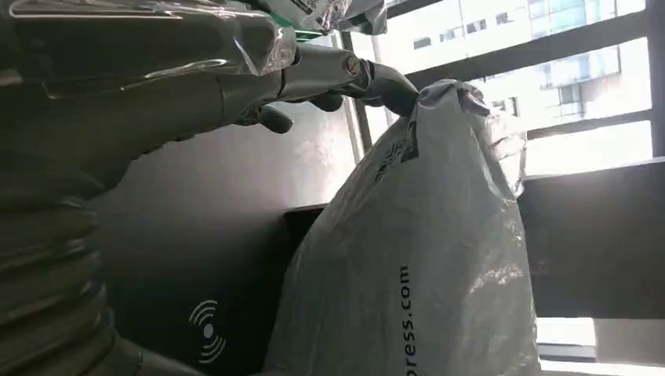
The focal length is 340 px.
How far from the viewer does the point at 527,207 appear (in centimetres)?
33.5

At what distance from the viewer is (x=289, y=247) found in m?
0.449

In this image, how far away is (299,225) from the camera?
444 mm

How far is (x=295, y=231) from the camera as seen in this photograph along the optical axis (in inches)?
17.66
